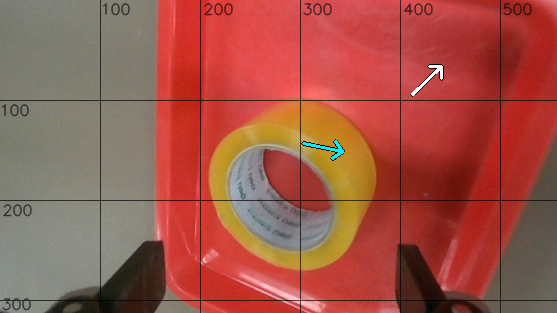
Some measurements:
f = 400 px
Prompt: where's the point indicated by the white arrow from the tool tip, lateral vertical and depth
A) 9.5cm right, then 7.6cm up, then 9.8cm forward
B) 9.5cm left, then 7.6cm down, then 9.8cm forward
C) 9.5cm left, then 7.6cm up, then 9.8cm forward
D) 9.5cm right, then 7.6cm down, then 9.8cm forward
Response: A)

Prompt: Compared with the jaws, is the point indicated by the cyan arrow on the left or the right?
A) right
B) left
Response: A)

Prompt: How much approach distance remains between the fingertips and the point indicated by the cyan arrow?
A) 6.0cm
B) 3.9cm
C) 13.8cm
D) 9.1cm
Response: D)

